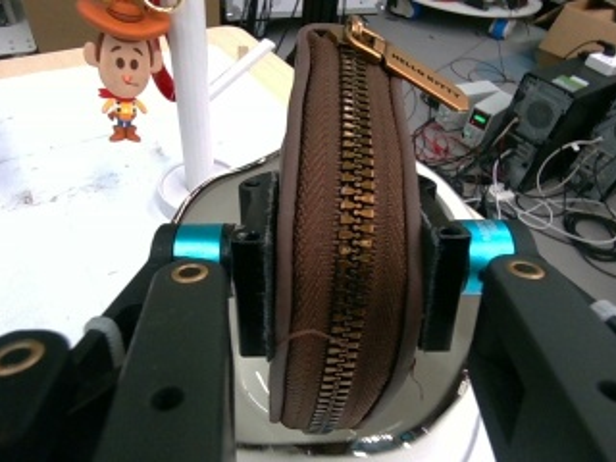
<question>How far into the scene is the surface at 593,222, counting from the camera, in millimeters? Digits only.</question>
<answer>1303</answer>
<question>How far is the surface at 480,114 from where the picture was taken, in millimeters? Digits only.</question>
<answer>1464</answer>
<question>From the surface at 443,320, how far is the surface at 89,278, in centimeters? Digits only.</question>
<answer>21.9</answer>
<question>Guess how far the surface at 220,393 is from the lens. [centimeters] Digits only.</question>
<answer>5.0</answer>
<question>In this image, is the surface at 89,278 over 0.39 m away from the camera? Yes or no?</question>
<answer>no</answer>
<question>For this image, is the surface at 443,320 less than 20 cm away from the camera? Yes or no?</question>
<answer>yes</answer>
